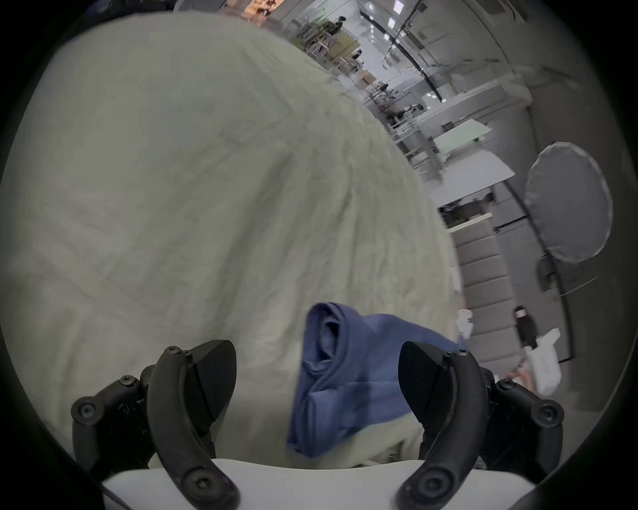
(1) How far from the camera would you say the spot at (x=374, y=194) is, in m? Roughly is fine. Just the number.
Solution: 0.30
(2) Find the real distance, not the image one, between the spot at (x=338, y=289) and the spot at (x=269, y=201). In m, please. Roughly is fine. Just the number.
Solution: 0.10
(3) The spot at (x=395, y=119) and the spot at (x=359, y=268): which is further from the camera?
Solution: spot at (x=395, y=119)
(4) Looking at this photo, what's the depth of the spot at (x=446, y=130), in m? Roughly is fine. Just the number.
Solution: 3.88
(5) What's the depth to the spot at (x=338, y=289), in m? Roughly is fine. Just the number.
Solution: 0.17
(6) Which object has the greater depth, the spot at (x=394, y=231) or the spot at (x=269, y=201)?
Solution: spot at (x=394, y=231)
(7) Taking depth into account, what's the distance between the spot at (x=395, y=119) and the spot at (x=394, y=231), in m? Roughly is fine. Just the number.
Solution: 7.25
